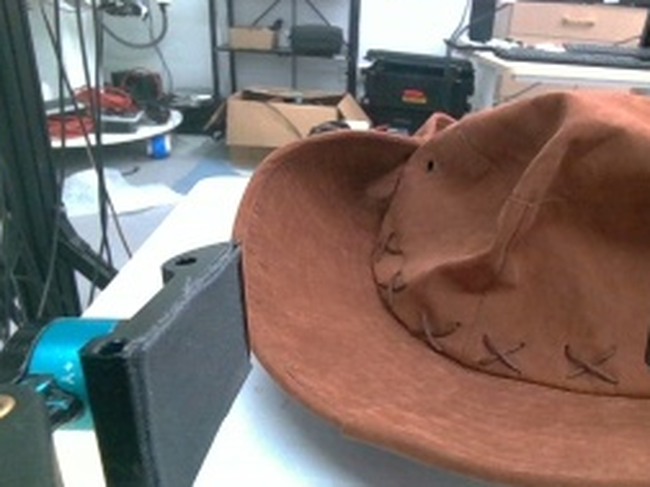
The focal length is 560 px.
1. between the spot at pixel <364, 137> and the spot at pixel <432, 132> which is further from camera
the spot at pixel <432, 132>
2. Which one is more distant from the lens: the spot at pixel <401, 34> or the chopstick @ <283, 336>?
chopstick not visible
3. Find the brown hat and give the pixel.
<545, 276>
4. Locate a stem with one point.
stem not found
